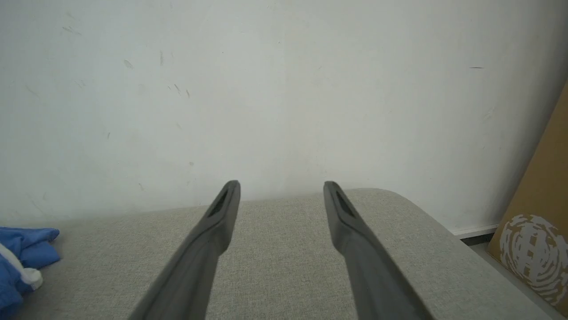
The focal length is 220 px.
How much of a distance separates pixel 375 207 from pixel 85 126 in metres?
0.580

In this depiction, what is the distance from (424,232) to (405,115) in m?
0.295

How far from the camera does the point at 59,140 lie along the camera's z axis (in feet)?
1.406

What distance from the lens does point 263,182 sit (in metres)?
0.535

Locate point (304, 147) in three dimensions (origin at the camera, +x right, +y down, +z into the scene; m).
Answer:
(0.050, -0.029, 0.513)

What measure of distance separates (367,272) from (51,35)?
571 mm

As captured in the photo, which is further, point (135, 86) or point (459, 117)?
point (459, 117)

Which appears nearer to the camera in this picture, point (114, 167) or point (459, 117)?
point (114, 167)

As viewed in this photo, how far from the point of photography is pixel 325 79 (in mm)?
456

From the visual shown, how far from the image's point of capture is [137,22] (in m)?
0.367

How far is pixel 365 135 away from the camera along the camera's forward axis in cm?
52.2

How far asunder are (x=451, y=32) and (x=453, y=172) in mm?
365

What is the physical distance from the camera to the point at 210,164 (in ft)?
1.636

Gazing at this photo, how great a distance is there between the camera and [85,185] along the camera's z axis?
18.88 inches

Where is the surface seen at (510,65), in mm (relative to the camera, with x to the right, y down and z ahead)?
(548, -228, 498)

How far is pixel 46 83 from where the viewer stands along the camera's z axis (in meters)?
0.382
